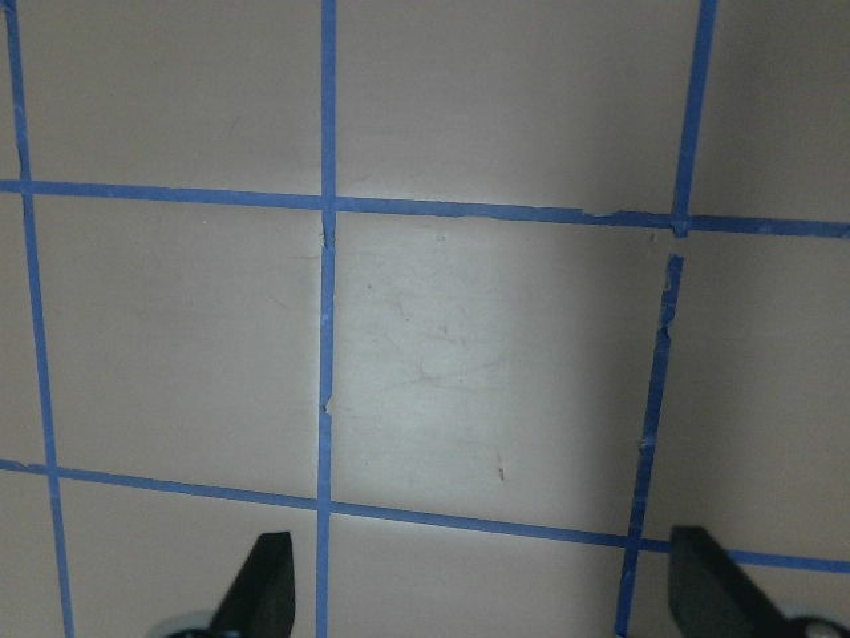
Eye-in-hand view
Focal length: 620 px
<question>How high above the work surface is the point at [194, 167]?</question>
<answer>0.0 centimetres</answer>
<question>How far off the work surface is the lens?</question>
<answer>43.2 centimetres</answer>
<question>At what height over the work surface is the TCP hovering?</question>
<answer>28.8 centimetres</answer>
